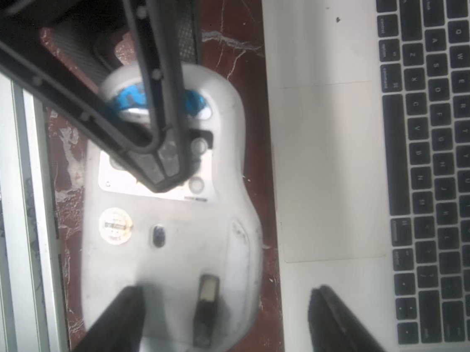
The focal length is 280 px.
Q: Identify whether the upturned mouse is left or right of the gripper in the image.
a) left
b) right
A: a) left
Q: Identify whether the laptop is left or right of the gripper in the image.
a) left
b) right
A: b) right
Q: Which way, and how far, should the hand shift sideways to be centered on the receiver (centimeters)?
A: 0.7 centimeters left
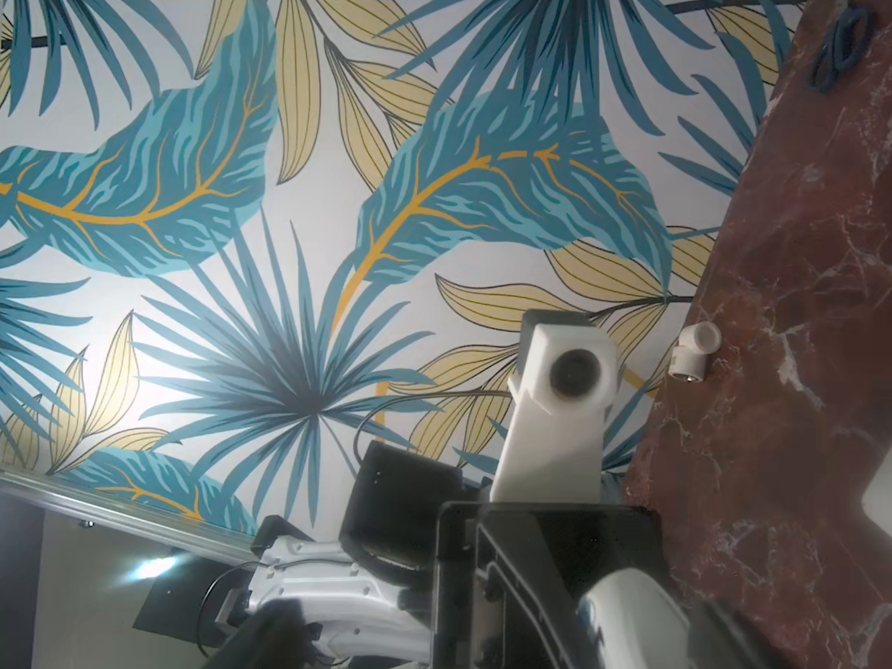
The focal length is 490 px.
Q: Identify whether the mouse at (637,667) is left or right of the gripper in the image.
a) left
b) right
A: b) right
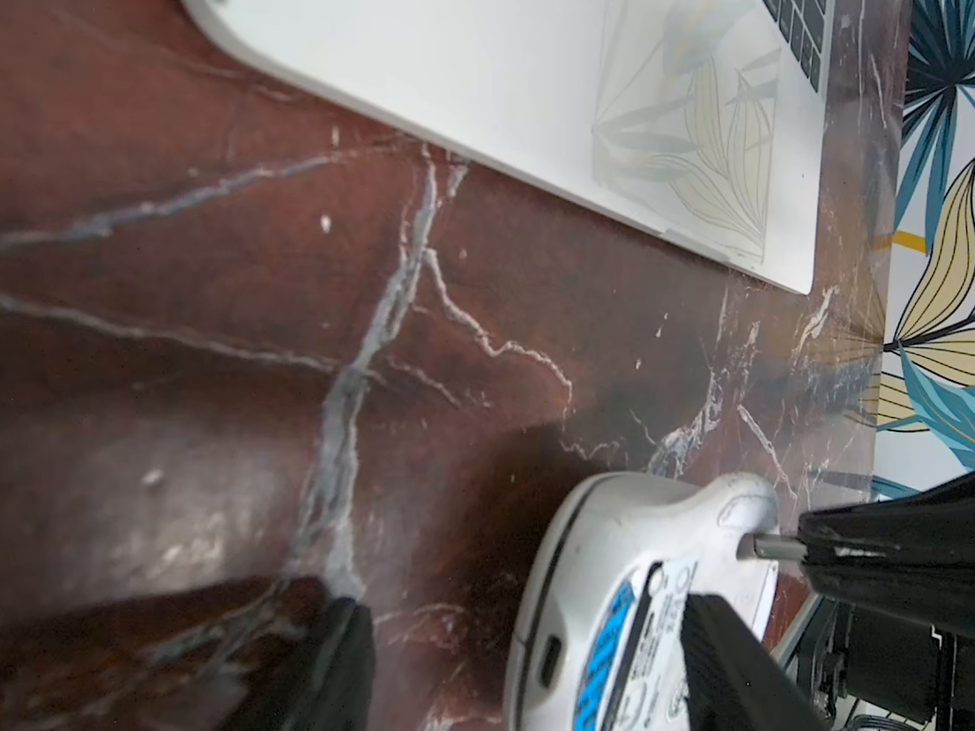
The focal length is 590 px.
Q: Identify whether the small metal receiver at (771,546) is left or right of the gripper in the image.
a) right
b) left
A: a) right
